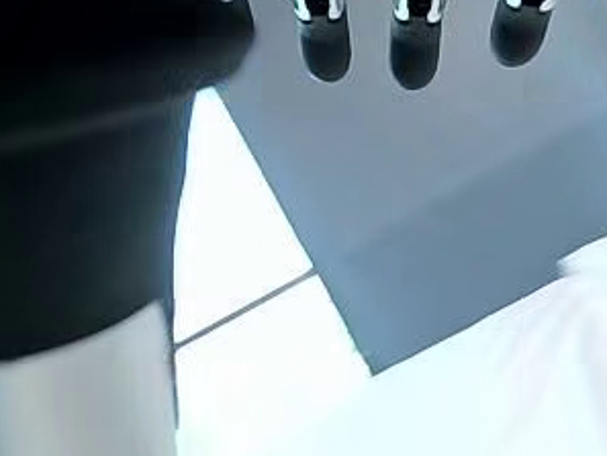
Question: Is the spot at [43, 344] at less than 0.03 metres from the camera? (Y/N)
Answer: N

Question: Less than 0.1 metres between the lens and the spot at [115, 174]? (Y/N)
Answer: Y

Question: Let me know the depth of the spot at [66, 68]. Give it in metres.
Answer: approximately 0.052 metres

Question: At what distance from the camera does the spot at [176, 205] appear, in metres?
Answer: approximately 0.068 metres

